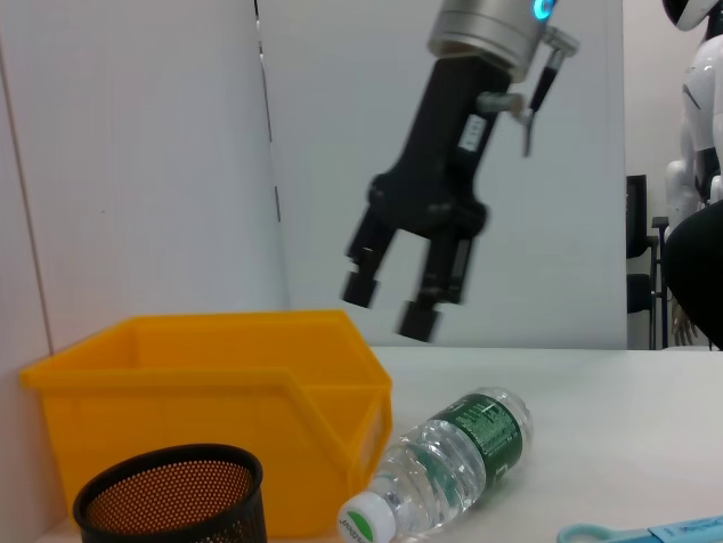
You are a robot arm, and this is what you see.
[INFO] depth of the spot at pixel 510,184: 77.6 cm
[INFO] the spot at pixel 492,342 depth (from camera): 82.6 cm
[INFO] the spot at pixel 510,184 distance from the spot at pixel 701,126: 144.5 cm
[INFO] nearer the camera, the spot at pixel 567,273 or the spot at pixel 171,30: the spot at pixel 171,30
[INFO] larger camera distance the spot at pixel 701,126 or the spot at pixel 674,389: the spot at pixel 701,126
